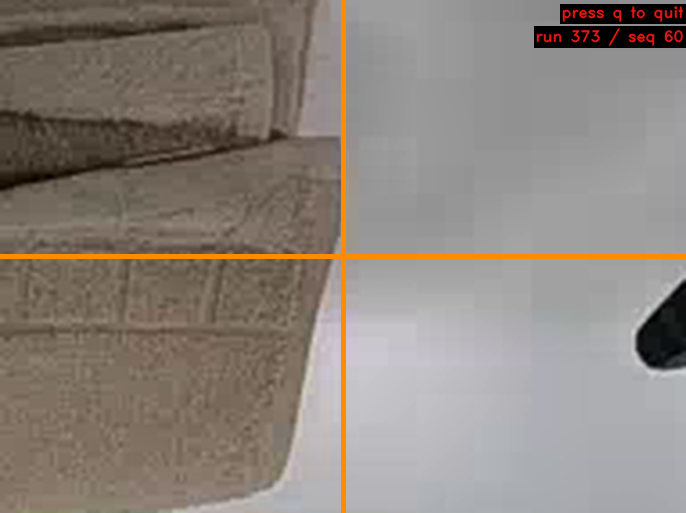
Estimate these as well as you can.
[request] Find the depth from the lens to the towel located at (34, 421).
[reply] 24.0 centimeters
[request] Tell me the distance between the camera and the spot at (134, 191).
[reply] 22.0 centimeters
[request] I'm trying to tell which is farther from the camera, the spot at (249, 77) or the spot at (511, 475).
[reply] the spot at (511, 475)
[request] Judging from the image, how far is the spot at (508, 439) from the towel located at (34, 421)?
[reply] 25.4 centimeters
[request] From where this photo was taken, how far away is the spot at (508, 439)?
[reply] 41.5 centimeters
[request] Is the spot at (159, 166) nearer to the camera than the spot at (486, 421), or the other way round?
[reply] the spot at (159, 166)
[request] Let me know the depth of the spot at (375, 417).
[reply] 37.1 centimeters
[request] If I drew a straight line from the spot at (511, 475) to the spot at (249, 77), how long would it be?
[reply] 29.3 centimeters
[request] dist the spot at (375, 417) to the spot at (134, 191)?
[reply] 19.2 centimeters
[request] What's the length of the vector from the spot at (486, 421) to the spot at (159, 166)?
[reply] 24.1 centimeters
